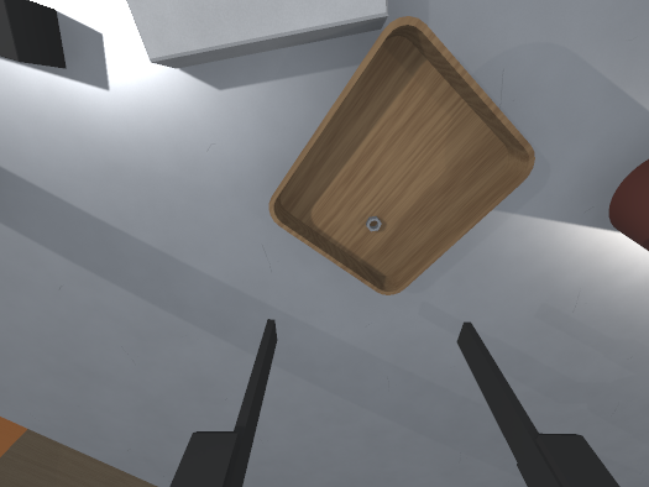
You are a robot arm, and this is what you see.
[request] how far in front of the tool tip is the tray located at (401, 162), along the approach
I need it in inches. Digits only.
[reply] 3.7
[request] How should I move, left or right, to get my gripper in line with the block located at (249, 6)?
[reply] left
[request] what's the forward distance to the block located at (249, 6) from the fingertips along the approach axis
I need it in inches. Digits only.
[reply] 2.9
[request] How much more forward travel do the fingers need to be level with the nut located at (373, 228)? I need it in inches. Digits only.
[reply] 3.6
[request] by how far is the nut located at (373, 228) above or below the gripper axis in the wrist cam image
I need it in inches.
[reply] up 0.5
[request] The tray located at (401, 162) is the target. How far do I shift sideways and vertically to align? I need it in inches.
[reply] right 1.1, up 2.3
